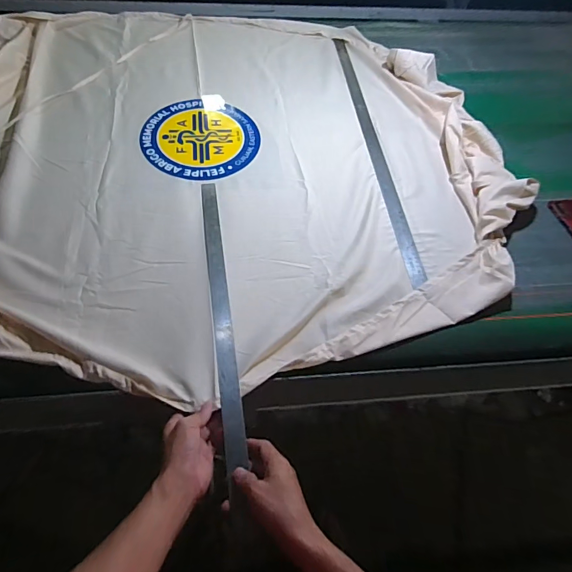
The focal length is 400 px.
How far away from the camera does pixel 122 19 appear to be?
1131mm

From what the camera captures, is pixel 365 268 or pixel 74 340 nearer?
pixel 74 340

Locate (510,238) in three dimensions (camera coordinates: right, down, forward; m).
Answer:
(0.478, -0.108, 0.902)

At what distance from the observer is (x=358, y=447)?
1.52 metres

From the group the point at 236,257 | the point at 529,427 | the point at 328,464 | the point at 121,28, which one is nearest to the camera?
the point at 236,257

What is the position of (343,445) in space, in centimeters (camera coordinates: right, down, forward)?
(18.8, 53.6, 150.5)

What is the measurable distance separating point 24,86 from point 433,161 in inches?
42.75

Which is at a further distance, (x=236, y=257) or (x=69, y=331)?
(x=236, y=257)

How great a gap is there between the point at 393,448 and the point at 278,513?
114.5cm

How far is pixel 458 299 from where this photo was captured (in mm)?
789

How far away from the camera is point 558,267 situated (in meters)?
0.89

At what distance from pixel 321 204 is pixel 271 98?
38.8 centimetres

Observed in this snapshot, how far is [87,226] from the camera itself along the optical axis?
0.76 meters

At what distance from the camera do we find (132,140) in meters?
0.89

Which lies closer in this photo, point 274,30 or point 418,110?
point 418,110

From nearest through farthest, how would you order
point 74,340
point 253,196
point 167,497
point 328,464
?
point 167,497, point 74,340, point 253,196, point 328,464

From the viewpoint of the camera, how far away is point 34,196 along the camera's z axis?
2.529 feet

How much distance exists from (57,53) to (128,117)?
36.2 centimetres

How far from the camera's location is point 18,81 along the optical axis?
92.5cm

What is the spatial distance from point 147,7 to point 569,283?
1.41 m

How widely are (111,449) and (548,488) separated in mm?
1638

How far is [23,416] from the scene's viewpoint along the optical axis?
3.907ft

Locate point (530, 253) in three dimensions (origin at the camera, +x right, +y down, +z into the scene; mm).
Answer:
(505, -76, 881)
